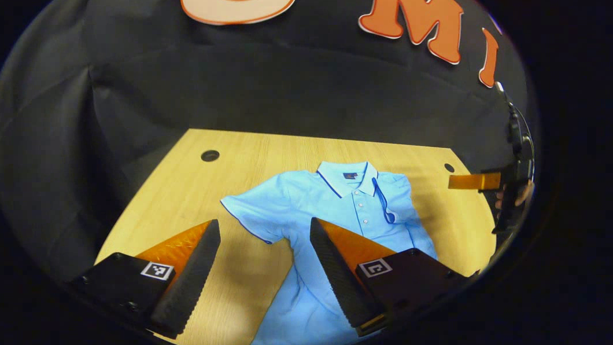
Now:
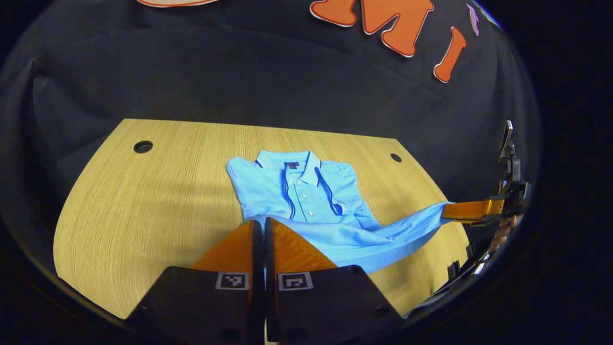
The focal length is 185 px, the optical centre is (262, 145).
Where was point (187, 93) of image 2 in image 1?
[252, 107]
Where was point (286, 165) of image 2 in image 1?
[345, 175]
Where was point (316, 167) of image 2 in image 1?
[373, 178]
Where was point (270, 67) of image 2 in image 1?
[329, 81]
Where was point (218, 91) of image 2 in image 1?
[281, 105]
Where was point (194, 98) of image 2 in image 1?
[259, 111]
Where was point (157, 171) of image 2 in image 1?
[224, 179]
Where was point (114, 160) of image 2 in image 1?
[182, 167]
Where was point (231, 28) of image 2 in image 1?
[288, 46]
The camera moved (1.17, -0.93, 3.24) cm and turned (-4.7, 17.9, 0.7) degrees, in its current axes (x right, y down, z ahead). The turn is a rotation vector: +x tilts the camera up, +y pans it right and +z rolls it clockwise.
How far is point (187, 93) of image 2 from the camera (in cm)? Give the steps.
Same point in image 1: (252, 107)
Lens distortion: too large to triangulate
Estimated depth ≈ 44.9 cm
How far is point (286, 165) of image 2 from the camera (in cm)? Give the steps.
Same point in image 1: (345, 175)
Lens distortion: too large to triangulate
Estimated depth ≈ 47.1 cm
